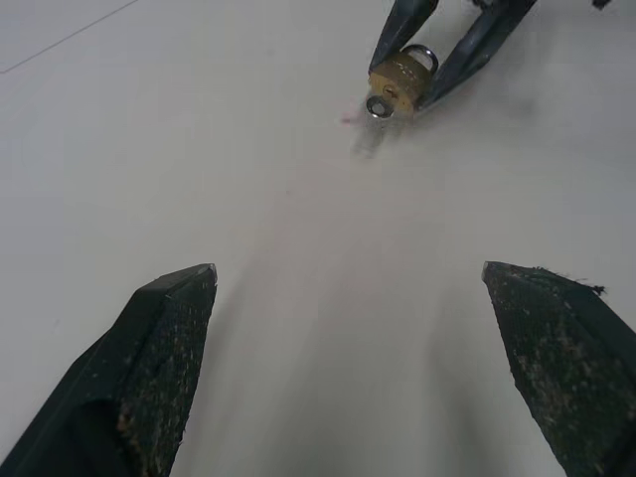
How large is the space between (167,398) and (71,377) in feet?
0.05

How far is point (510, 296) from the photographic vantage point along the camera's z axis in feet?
0.29

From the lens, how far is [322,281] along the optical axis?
0.14 m

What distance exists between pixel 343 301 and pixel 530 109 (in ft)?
0.48

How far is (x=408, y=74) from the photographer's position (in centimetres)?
17.2

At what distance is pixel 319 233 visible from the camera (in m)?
0.16

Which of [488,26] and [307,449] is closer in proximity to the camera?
[307,449]

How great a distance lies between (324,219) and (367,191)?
0.02m

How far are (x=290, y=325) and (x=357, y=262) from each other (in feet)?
0.11

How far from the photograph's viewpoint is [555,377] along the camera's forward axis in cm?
7.2

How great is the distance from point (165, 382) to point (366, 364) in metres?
0.07

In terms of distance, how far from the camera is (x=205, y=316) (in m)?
0.09

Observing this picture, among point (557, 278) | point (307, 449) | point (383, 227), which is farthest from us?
point (383, 227)

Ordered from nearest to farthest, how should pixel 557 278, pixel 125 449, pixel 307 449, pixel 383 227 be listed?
1. pixel 125 449
2. pixel 557 278
3. pixel 307 449
4. pixel 383 227

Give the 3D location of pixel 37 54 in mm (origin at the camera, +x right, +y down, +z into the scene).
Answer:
(-176, -117, 243)

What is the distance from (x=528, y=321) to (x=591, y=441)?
0.94 inches

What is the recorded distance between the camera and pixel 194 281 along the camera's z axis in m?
0.09

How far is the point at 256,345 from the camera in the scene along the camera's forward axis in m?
0.13

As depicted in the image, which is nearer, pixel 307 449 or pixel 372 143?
pixel 307 449

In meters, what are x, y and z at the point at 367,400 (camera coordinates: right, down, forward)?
(0.015, 0.049, 0.120)

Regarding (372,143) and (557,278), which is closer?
(557,278)

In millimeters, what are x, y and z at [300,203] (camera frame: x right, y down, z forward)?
(-7, -16, 167)

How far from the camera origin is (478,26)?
165mm
